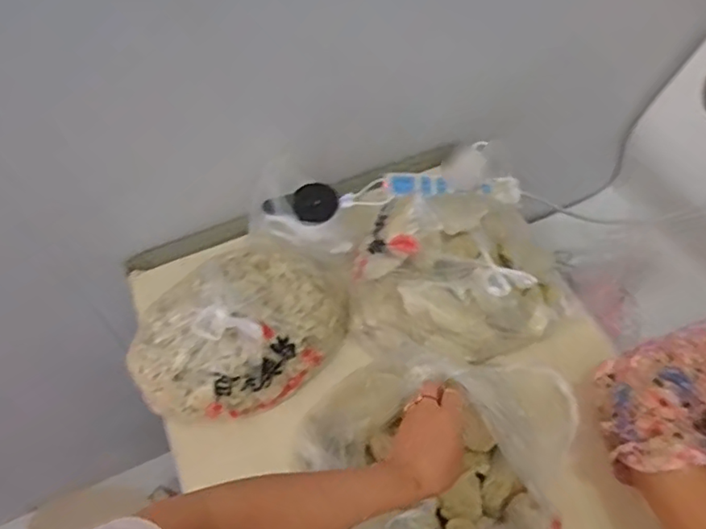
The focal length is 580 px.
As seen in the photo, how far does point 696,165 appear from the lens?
3.429ft

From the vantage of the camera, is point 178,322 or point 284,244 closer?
point 178,322

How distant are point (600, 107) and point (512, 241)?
0.53 metres

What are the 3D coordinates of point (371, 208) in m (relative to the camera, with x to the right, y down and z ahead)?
(0.024, -0.073, 0.750)

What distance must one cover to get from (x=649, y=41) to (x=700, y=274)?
42.8 centimetres

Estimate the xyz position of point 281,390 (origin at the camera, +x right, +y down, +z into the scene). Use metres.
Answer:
(-0.085, 0.150, 0.693)

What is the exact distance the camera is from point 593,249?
112.0 cm

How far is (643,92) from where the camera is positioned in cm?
111.8

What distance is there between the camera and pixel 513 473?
2.038 feet

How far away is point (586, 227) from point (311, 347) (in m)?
0.69

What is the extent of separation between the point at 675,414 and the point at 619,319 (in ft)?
1.85

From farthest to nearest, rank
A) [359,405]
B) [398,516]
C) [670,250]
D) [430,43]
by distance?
[670,250], [430,43], [359,405], [398,516]

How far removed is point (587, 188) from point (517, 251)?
1.955ft

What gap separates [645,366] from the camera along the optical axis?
60.7 centimetres

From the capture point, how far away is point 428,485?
0.51 metres

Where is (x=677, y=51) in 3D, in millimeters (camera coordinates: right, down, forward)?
(595, -392, 1075)

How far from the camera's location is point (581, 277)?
110.9cm

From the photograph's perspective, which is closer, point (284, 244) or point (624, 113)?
point (284, 244)

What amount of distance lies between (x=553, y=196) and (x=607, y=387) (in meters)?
0.70

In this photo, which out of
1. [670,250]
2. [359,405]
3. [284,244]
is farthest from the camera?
[670,250]

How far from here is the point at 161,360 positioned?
0.67 meters

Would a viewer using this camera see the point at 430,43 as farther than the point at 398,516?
Yes

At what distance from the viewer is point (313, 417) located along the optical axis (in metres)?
0.66
